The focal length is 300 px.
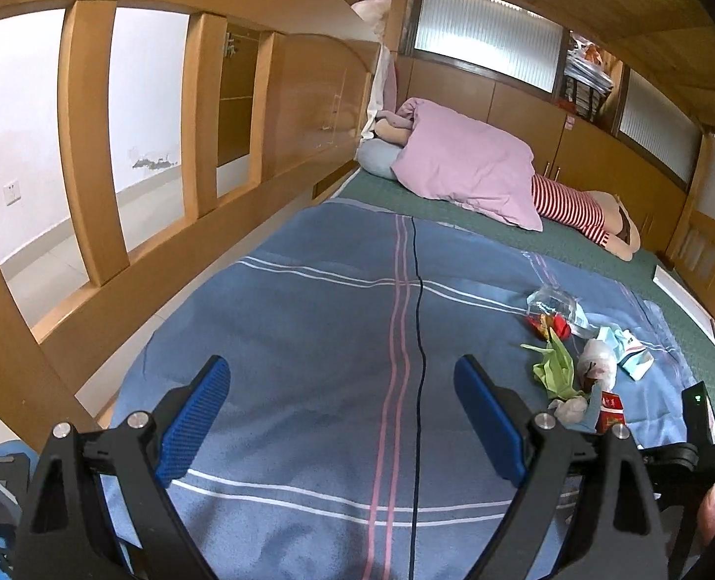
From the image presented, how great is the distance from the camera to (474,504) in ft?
0.65

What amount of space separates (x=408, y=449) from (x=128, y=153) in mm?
1791

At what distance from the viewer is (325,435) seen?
0.764 feet

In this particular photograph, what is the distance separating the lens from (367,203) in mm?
677

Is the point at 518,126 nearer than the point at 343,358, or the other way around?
the point at 343,358

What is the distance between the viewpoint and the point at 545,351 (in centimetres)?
32.3

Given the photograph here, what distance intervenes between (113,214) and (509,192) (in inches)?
35.54

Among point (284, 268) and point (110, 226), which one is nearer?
point (110, 226)

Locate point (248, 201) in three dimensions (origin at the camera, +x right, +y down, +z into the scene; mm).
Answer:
(-150, -122, 388)

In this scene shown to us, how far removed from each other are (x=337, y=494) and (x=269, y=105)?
0.45m

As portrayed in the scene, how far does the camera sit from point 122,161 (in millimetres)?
1140

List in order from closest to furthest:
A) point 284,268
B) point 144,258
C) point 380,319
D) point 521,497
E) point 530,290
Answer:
point 521,497 < point 144,258 < point 380,319 < point 284,268 < point 530,290

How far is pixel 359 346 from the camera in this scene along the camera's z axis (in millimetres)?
324

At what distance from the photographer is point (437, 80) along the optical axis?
1068 mm

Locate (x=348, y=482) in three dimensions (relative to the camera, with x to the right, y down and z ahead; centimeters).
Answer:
(-0.5, 15.0, 20.2)

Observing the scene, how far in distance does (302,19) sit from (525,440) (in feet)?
1.67

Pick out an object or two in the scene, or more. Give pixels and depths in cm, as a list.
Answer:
- bed [314, 305]: 36.5 cm

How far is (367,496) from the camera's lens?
0.20 m
